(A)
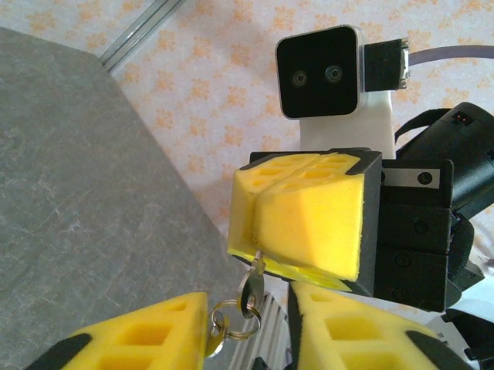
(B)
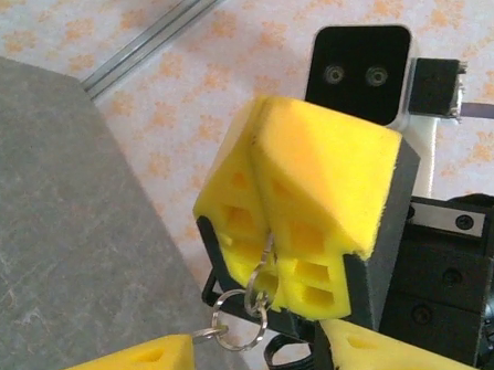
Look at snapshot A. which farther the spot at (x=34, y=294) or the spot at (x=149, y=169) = The spot at (x=149, y=169)
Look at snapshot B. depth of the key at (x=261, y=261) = 0.115m
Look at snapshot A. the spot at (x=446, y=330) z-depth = 0.397m
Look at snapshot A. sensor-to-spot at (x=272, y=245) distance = 0.085m
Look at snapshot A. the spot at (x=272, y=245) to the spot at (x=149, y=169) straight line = 0.609m
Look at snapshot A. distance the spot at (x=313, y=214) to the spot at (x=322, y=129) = 0.094m
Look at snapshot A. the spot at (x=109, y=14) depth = 0.653m
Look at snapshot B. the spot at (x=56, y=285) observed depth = 0.487m
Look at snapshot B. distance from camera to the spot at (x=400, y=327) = 0.137m
